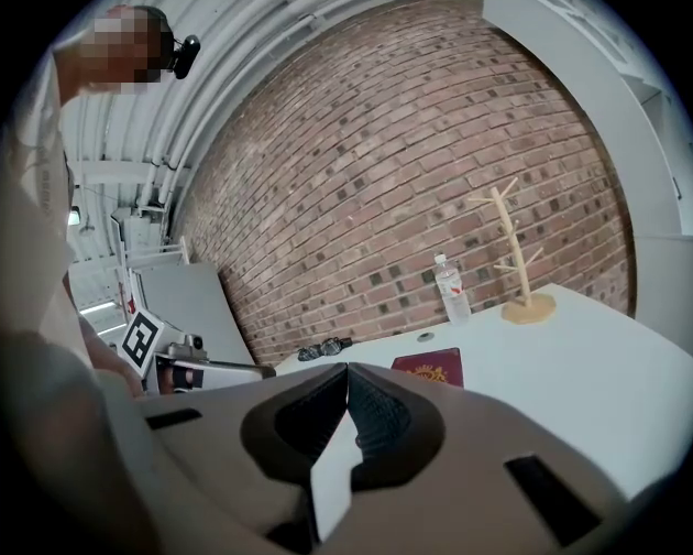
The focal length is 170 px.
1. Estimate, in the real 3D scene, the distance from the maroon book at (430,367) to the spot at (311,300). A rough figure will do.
0.58 m.
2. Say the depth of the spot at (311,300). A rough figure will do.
0.76 m.
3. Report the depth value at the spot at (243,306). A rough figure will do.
1.03 m.
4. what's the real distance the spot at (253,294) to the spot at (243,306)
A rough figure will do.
0.18 m.
